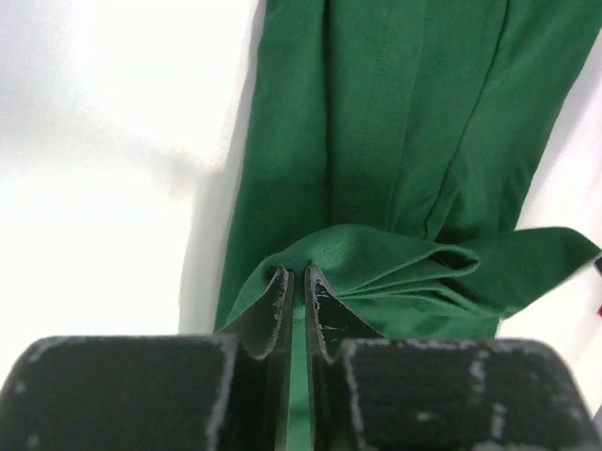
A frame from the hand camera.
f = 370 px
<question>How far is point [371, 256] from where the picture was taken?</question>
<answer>Around 0.173 metres.</answer>
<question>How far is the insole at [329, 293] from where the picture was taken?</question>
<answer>I can't tell, because I don't see any insole.</answer>
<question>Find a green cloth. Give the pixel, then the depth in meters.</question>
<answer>[403, 122], 0.198 metres</answer>
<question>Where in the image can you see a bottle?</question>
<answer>I can't spot any bottle.</answer>
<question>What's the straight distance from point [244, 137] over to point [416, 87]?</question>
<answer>Around 0.102 metres.</answer>
